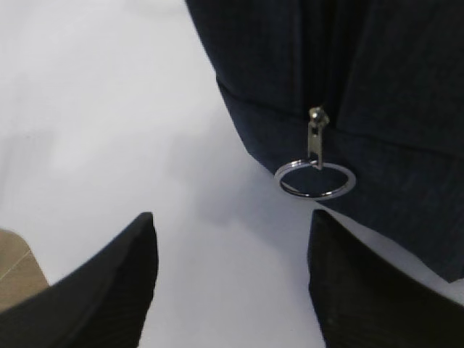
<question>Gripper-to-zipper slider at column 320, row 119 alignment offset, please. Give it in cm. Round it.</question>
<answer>Right: 3 centimeters / up: 4 centimeters.</answer>
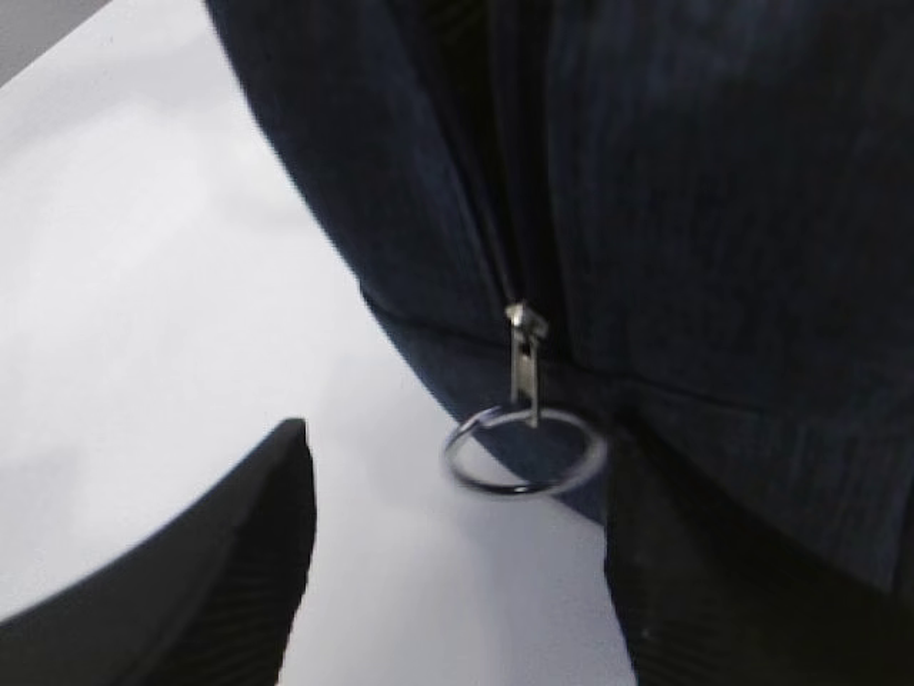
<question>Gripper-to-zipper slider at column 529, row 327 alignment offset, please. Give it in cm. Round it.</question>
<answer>Right: 1 centimeter / up: 3 centimeters.</answer>
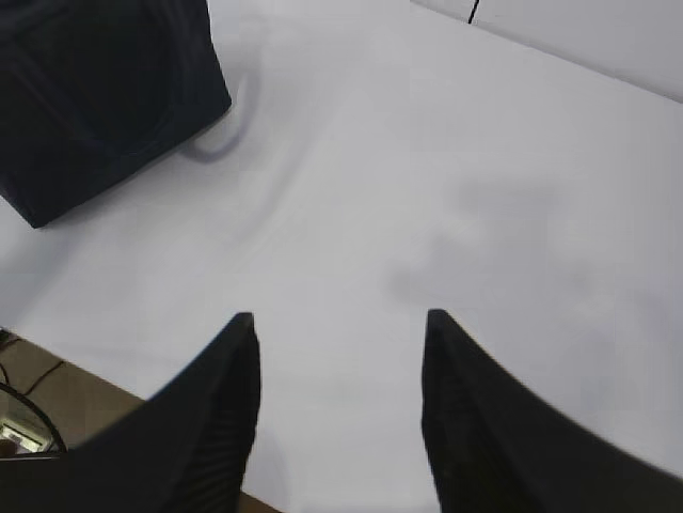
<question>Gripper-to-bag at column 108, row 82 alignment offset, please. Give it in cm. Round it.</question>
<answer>Left: 18 centimeters / up: 1 centimeter.</answer>
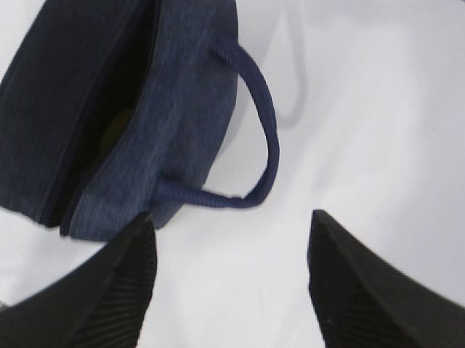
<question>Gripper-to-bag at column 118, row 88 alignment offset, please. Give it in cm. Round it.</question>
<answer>Left: 8 centimeters / up: 1 centimeter.</answer>
